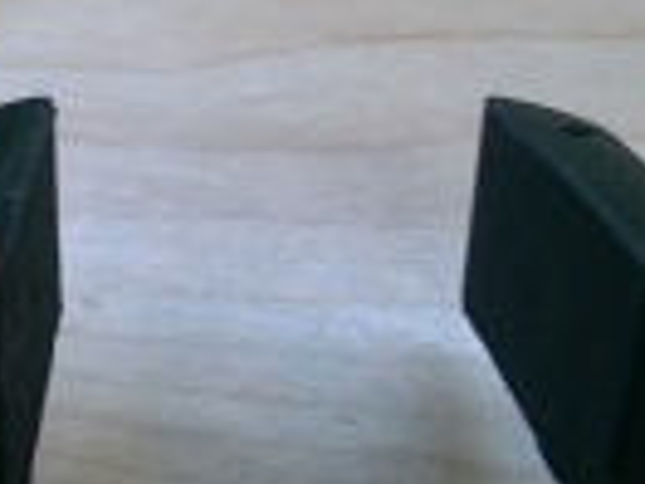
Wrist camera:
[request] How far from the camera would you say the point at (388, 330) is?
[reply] 5.0 in
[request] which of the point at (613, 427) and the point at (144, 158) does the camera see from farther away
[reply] The point at (144, 158)
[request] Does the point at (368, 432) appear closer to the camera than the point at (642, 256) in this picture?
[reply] No
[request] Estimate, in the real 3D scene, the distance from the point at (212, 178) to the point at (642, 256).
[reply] 2.8 in
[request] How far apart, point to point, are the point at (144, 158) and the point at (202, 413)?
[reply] 1.4 in
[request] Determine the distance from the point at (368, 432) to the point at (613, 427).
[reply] 1.8 in
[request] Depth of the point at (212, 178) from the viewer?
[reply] 5.3 in
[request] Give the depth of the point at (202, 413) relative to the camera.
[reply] 4.8 in
